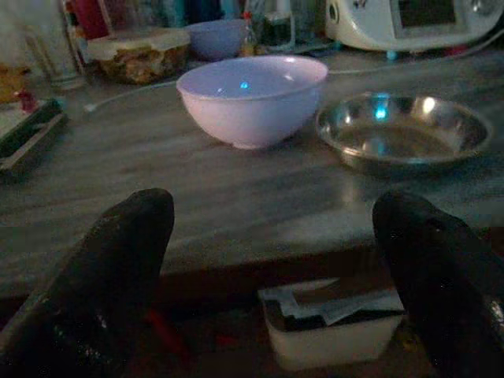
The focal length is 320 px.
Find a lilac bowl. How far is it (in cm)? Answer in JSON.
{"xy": [252, 97], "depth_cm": 23.3}
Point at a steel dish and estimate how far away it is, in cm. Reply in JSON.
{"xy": [403, 132], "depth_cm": 29.1}
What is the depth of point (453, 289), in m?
0.063
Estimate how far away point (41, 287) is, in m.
0.058
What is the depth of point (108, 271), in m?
0.062
